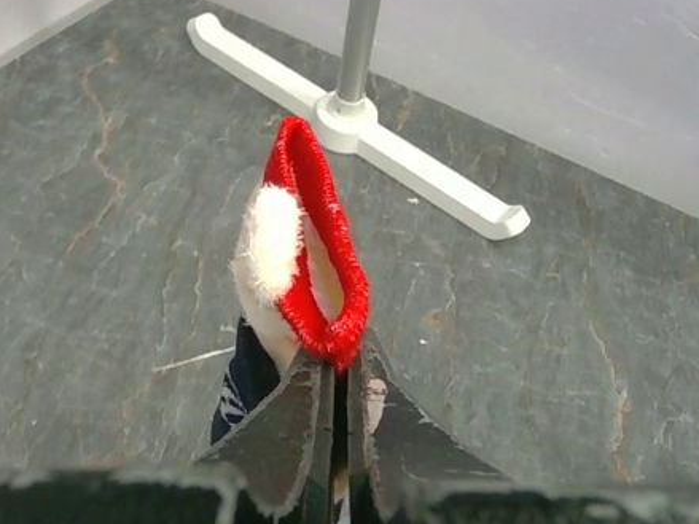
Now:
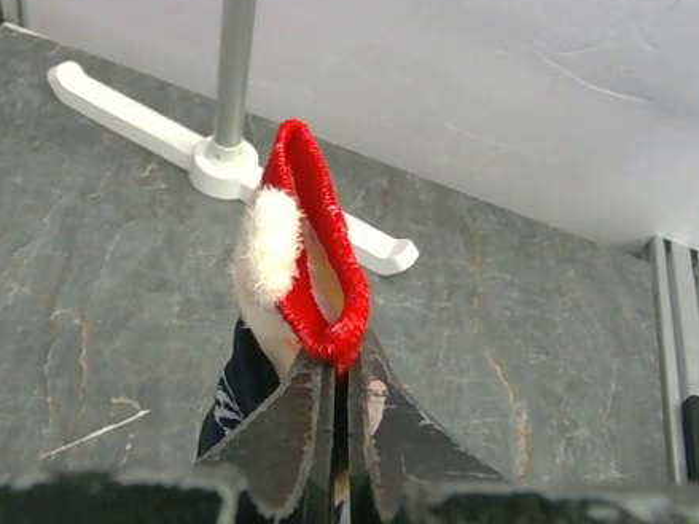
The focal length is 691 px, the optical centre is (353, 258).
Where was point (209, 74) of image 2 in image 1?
[337, 32]
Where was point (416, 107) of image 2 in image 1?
[542, 75]
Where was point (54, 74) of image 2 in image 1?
[193, 25]
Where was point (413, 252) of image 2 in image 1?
[524, 219]
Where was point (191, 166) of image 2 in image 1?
[313, 119]
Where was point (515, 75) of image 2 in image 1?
[650, 46]
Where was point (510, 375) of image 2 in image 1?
[613, 351]
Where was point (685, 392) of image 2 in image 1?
out of view
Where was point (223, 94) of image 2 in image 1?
[348, 53]
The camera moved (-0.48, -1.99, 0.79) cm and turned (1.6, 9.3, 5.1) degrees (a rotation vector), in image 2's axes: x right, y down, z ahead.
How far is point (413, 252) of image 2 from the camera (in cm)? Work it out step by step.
In image 1: (524, 219)
Lens distortion: small
Without the rotation = (524, 219) rotated by (-1.6, -9.3, -5.1) degrees = (405, 229)
Shift in y = 229 - 252 = -23 px
Pixels from centre = 229 - 258 = -29 px
Depth = (focal length * move down - pixels from centre * move ahead) / shift = (691 * (-1.99) - (-29) * 0.79) / (-23) = (-1375.09 - (-22.91)) / (-23) = -1352.18 / (-23) = 58.8 cm
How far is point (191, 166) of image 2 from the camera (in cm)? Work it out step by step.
In image 1: (313, 119)
Lens distortion: small
Without the rotation = (313, 119) rotated by (-1.6, -9.3, -5.1) degrees = (187, 145)
Shift in y = 145 - 166 = -21 px
Pixels from centre = 145 - 258 = -113 px
Depth = (focal length * move down - pixels from centre * move ahead) / shift = (691 * (-1.99) - (-113) * 0.79) / (-21) = (-1375.09 - (-89.27)) / (-21) = -1285.82 / (-21) = 61.2 cm
